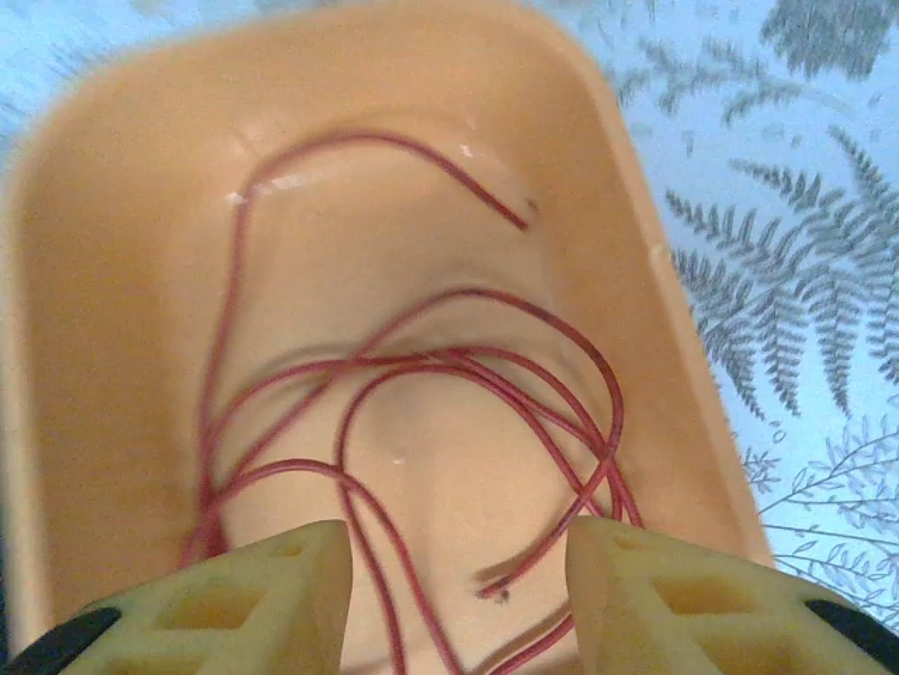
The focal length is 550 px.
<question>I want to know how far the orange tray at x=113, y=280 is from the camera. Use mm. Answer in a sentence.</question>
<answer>That's 166 mm.</answer>
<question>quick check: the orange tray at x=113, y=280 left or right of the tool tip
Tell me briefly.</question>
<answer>Left for the orange tray at x=113, y=280.</answer>
